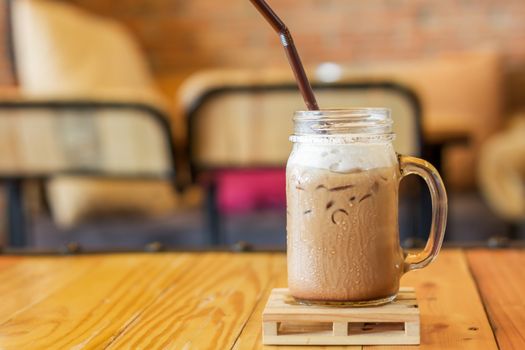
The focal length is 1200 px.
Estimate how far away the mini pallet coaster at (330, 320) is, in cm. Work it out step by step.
Edge pixels: (261, 317), (419, 317)
Physical span ≈ 10.4 cm
Span in the image = 419 - 261 = 158 px
Distance = focal length · physical span / span in the image = 1200 · 10.4 / 158 = 79.0 cm
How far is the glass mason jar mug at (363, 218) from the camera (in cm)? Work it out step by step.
Edge pixels: (366, 107), (366, 305)
Physical span ≈ 13.2 cm
Span in the image = 305 - 107 = 198 px
Distance = focal length · physical span / span in the image = 1200 · 13.2 / 198 = 80.0 cm
